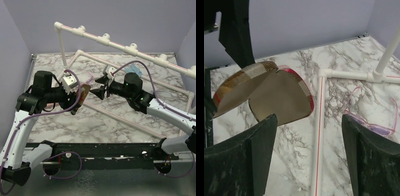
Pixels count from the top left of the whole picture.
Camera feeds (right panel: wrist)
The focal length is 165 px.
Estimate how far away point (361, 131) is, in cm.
9.9
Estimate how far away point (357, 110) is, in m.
0.516
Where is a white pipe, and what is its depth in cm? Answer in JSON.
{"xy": [318, 133], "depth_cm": 43.1}
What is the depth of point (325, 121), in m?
0.487
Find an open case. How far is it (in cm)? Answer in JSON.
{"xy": [276, 93], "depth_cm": 19.0}
